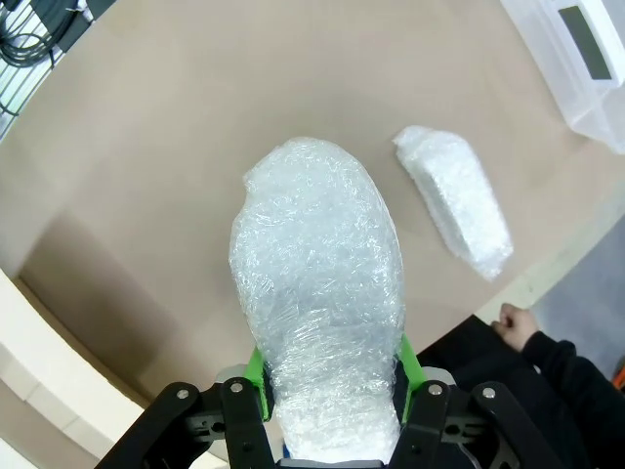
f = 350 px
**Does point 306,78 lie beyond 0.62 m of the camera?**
No

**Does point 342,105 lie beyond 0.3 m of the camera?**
Yes

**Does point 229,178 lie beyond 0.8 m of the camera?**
No

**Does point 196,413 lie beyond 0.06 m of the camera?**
Yes

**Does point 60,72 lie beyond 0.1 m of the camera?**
Yes

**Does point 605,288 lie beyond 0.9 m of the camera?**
Yes

